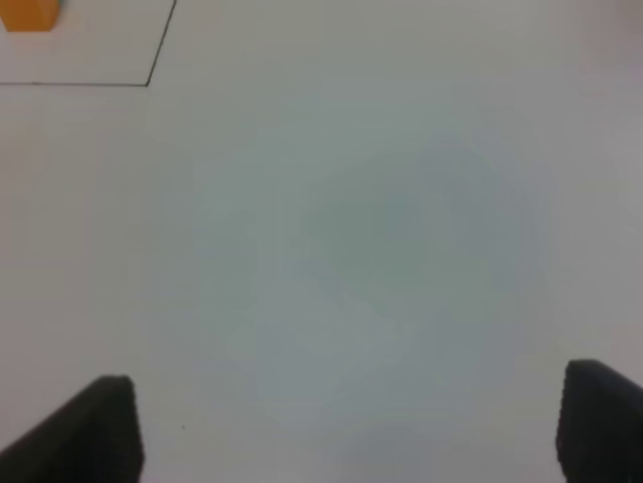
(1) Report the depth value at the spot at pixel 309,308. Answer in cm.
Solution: 40.0
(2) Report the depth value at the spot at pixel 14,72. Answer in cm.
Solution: 53.7
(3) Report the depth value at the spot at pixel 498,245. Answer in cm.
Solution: 43.3
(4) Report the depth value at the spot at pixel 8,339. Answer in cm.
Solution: 38.3
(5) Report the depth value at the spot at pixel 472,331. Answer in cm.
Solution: 39.1
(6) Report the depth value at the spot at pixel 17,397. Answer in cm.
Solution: 36.1
